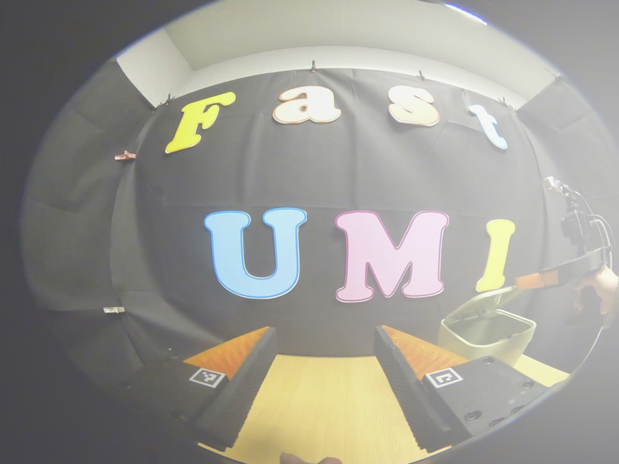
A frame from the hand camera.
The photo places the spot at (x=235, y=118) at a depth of 65.2 cm.
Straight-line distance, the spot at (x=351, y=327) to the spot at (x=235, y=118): 96.3 cm.
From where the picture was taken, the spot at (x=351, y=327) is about 60.7 cm away.
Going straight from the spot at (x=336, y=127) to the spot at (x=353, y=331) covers 77.6 cm.
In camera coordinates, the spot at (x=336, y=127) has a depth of 60.1 cm.
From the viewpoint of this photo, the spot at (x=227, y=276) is 64.0 cm away.
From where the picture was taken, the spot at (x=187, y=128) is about 67.1 cm away.
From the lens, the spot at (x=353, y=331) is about 60.8 cm away.
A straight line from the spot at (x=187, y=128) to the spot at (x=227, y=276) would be 72.4 cm long.
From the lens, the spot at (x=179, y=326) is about 66.2 cm away.
